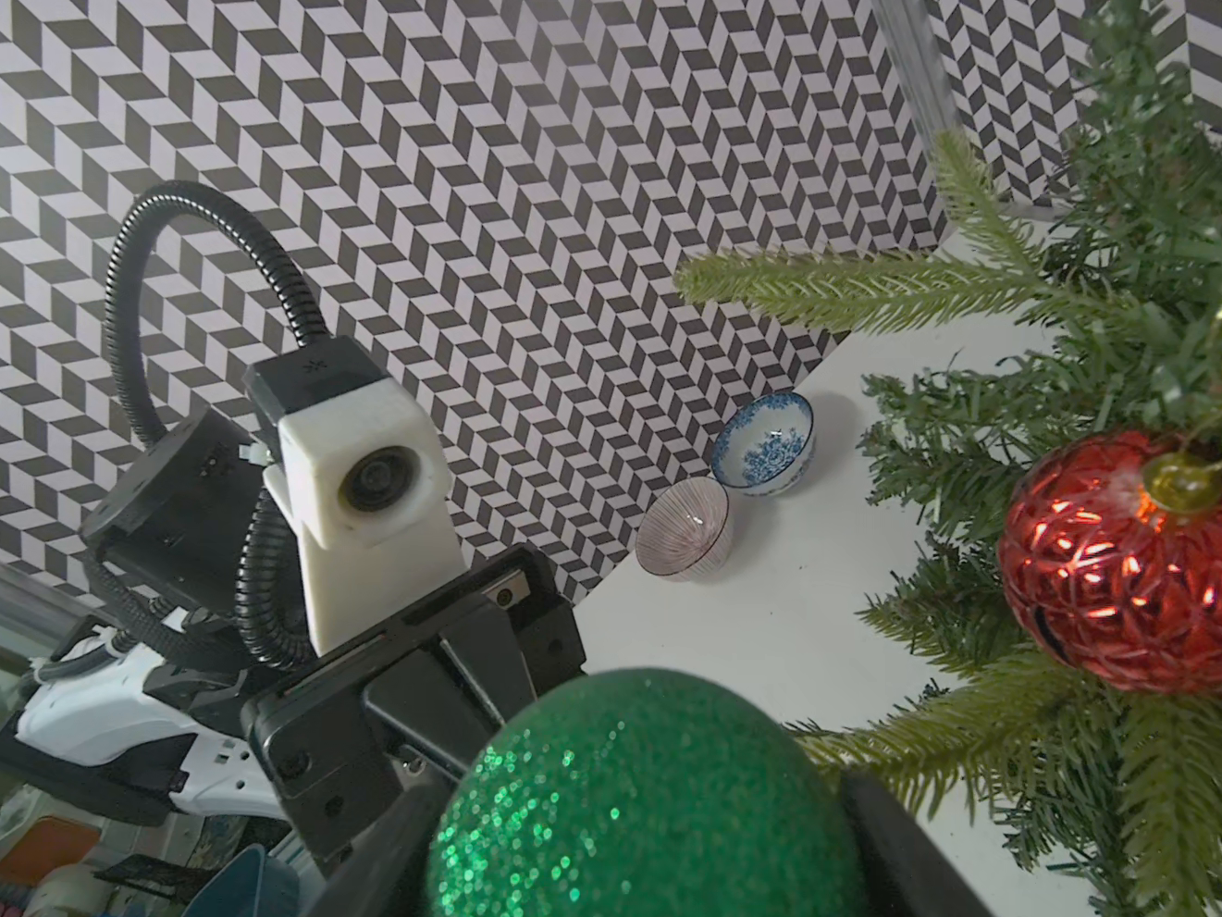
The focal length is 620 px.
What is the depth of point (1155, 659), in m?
0.127
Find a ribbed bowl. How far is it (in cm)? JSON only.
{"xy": [685, 528], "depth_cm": 68.8}
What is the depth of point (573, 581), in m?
0.820
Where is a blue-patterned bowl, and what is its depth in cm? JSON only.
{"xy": [765, 440], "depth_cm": 70.7}
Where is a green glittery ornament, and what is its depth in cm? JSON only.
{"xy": [642, 852], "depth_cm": 6.4}
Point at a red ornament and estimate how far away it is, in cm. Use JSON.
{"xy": [1166, 590], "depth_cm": 12.1}
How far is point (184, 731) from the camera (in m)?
0.343
